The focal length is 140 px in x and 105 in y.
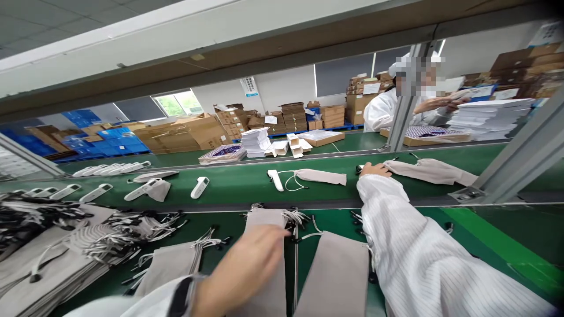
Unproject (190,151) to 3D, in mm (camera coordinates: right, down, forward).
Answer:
(-836, -91, 1206)

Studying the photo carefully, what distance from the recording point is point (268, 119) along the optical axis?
10.250 ft

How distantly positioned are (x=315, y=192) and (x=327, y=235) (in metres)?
0.18

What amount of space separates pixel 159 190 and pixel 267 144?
1.808ft

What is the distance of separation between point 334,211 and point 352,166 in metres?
0.31

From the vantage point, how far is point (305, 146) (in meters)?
0.71

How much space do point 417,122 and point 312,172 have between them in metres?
0.95

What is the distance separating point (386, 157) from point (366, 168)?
31.1cm

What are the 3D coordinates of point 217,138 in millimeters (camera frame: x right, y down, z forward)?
(-695, -286, 1387)

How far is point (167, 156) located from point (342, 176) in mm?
1485

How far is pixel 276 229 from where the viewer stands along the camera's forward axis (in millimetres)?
203

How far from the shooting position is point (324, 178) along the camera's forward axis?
0.47 m

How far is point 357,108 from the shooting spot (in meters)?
2.90

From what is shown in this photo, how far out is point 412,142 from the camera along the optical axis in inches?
24.41

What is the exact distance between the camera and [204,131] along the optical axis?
1214 mm

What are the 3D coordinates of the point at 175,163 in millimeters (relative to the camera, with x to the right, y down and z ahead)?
(-985, 42, 1217)

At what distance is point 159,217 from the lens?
17.03 inches

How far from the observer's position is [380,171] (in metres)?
0.40
